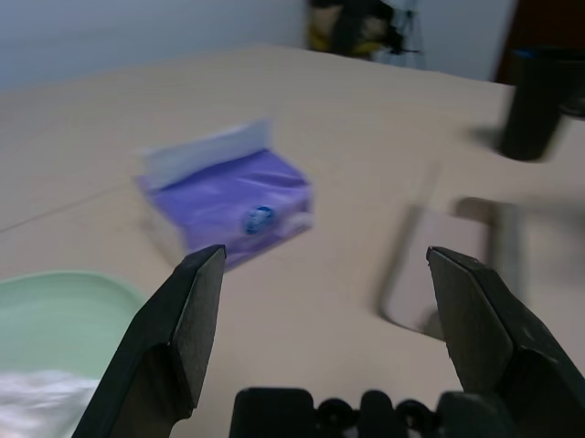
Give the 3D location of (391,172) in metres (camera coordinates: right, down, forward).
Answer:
(0.110, -0.057, 0.414)

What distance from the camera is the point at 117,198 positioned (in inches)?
14.96

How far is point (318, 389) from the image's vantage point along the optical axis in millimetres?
205

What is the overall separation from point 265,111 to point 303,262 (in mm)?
377

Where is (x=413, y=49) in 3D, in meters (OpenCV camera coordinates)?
(0.643, -0.948, 1.953)

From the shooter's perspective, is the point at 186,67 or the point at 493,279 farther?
the point at 186,67

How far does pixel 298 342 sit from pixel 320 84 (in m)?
0.619

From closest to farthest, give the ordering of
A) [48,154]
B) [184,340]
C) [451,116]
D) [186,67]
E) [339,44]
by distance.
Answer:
1. [184,340]
2. [48,154]
3. [451,116]
4. [186,67]
5. [339,44]

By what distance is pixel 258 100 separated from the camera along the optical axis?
64.8 centimetres

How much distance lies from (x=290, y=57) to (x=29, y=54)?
79.7 centimetres

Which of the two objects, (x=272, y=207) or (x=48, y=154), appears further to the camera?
(x=48, y=154)

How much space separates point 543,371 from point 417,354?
6.42 inches

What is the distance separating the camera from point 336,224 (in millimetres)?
334

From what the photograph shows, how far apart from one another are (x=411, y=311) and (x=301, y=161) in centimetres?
25.2

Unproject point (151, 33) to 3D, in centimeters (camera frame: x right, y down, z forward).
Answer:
(-52.4, -68.1, 127.2)

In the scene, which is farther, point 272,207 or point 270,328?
point 272,207

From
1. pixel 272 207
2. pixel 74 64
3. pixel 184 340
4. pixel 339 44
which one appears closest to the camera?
pixel 184 340

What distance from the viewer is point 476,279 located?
9.2 centimetres

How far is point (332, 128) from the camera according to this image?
1.740ft

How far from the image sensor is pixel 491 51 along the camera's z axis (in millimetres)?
1723

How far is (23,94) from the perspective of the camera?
73.0 centimetres

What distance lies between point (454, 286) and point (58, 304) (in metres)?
0.243

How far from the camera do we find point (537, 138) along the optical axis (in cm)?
40.9
